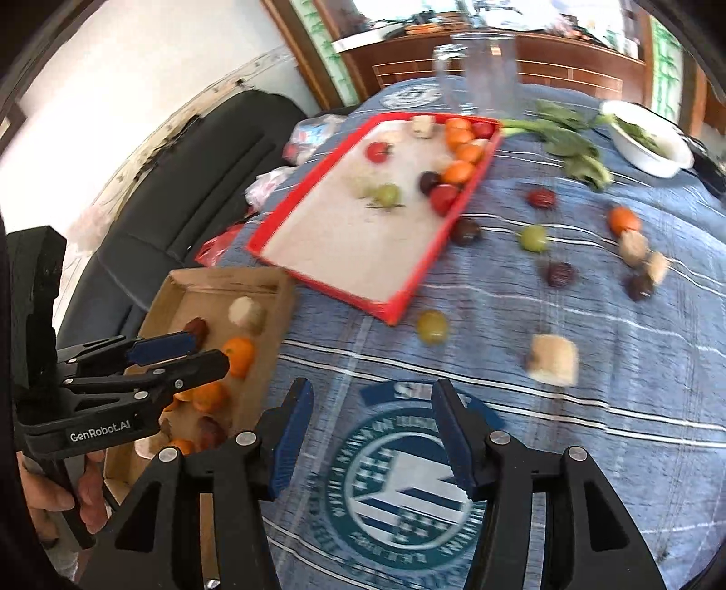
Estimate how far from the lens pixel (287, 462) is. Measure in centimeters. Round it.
8 cm
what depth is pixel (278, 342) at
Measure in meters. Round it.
0.24 m
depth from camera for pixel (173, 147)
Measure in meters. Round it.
0.73 m
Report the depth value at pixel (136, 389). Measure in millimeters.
97 mm
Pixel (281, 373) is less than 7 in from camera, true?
no
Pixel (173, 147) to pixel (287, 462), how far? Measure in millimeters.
1197 mm
